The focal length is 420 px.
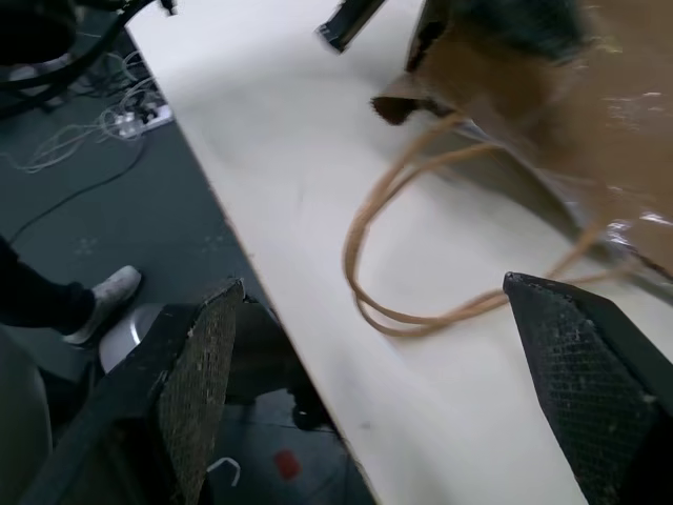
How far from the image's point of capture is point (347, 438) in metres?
0.181

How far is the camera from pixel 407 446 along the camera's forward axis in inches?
6.76

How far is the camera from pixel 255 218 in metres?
0.258

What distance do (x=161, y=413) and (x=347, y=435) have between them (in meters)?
0.139

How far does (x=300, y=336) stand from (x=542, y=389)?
0.139 metres

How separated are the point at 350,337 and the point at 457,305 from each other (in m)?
0.053

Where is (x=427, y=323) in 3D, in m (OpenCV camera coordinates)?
(0.045, 0.034, 0.195)

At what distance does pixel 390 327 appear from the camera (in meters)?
0.199

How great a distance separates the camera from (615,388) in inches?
2.49

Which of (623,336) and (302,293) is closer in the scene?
(623,336)

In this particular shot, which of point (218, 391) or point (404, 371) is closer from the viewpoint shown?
point (218, 391)

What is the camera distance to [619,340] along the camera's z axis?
0.066 metres

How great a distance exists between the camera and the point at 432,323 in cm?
19.4

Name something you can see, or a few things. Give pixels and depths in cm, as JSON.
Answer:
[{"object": "handles", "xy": [429, 319], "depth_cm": 19.4}]

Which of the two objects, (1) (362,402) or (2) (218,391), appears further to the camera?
(1) (362,402)

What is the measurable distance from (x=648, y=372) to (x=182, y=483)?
0.073m

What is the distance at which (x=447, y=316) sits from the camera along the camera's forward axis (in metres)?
0.194

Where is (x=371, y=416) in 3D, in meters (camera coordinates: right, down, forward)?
(0.018, 0.072, 0.182)
